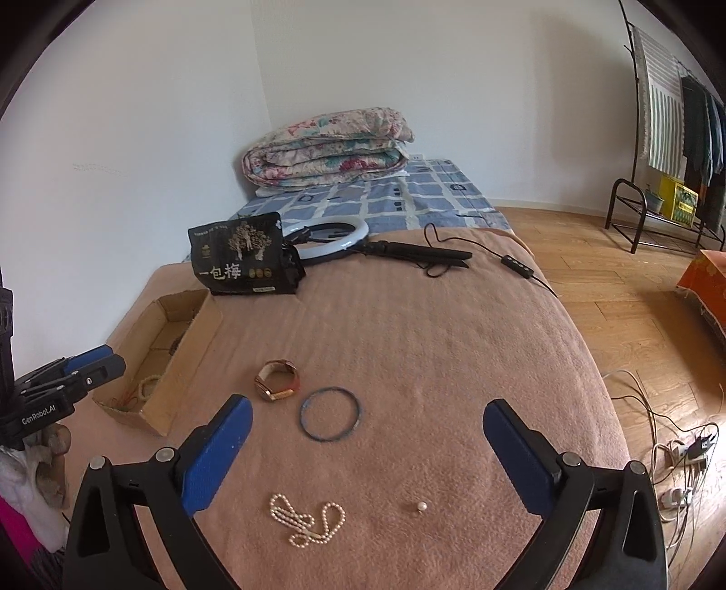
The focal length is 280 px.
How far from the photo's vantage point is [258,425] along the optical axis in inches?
11.82

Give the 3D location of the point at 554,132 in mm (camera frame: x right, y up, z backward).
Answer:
(1169, 1127, -1144)

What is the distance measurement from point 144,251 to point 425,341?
2.649 feet

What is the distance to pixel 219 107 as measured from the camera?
84.7cm

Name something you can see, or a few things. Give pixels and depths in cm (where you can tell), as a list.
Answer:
- bangle (330, 414)
- single pearl (421, 506): 21.1 cm
- pink blanket (431, 318): 40.2 cm
- watch (278, 380): 35.0 cm
- pearl strand (306, 518)

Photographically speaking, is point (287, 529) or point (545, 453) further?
point (287, 529)

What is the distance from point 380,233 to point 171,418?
1.939 feet

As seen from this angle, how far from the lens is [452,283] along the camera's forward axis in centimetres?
46.1

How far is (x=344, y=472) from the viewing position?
252 mm

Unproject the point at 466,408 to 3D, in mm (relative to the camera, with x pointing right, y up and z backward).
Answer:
(113, -104, -285)

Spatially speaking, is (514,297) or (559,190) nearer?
(514,297)

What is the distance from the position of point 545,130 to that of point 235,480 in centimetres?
202.2

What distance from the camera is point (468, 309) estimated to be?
1.332ft

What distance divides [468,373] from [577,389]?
0.497 ft

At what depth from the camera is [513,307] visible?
1.288 ft

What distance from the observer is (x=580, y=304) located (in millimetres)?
828

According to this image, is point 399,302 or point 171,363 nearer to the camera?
point 171,363

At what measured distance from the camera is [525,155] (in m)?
1.301
